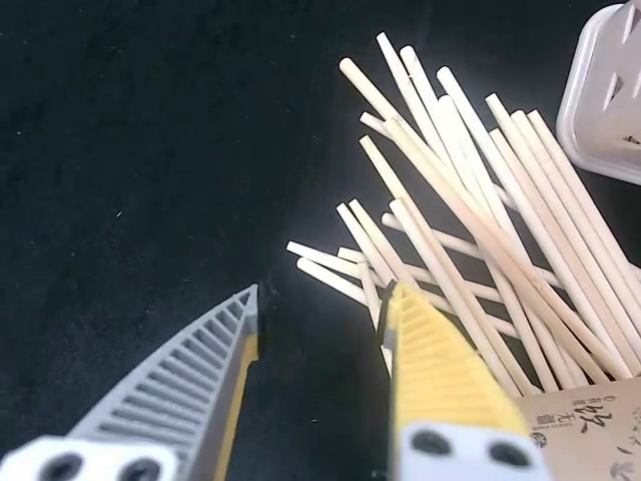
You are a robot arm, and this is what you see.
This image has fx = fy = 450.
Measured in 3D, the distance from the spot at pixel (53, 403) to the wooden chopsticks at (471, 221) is nineteen centimetres.
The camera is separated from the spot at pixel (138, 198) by nineteen centimetres.
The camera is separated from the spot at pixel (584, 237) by nineteen centimetres.
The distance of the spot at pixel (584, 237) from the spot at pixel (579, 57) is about eight centimetres.
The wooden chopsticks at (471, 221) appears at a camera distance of nineteen centimetres.
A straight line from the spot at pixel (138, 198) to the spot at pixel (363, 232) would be ten centimetres long.
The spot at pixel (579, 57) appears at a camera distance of twenty centimetres.
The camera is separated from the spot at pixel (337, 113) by twenty centimetres.
